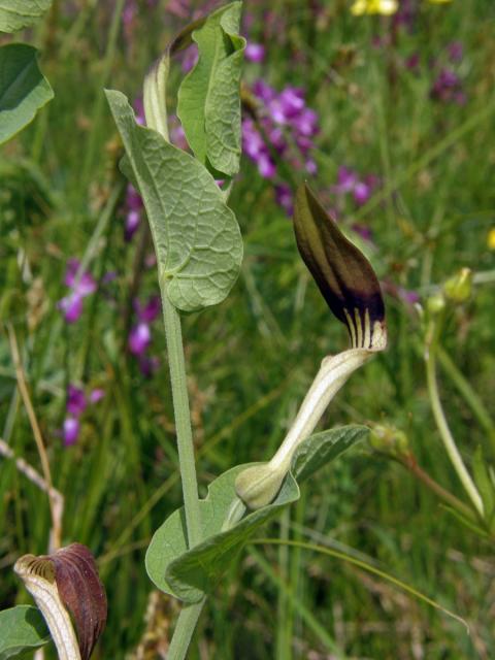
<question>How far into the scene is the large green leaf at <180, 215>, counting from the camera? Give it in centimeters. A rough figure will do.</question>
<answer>19 centimeters</answer>
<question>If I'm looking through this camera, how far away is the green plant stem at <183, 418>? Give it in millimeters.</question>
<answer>186 millimeters</answer>
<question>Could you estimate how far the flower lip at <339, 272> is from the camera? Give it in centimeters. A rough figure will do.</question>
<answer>19 centimeters</answer>
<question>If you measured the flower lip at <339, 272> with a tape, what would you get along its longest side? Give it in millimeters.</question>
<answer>24 millimeters</answer>
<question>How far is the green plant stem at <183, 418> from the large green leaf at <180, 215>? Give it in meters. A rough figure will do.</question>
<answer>0.03 meters</answer>
